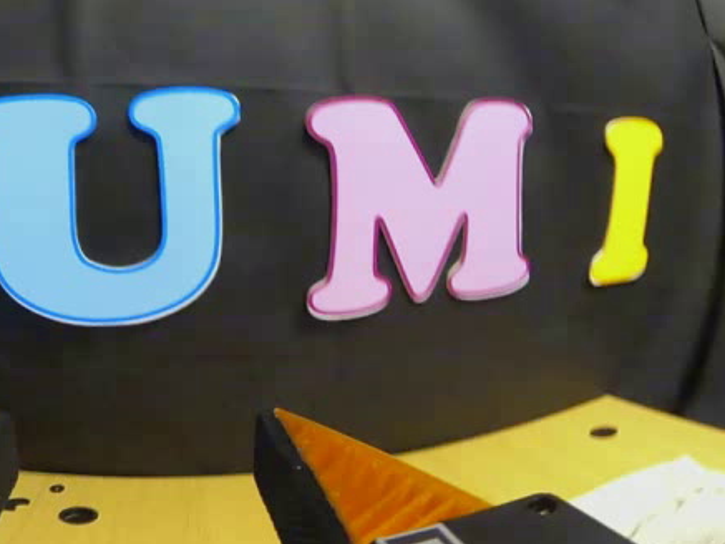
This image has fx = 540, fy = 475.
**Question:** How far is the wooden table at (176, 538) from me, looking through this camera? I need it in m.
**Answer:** 0.565 m

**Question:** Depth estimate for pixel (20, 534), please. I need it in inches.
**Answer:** 19.4 in

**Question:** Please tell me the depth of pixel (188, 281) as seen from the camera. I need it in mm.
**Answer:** 580 mm

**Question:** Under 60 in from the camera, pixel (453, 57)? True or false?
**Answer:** True

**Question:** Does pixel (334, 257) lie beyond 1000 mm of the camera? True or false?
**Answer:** False

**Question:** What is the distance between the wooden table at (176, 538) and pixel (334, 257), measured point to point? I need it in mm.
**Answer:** 441 mm

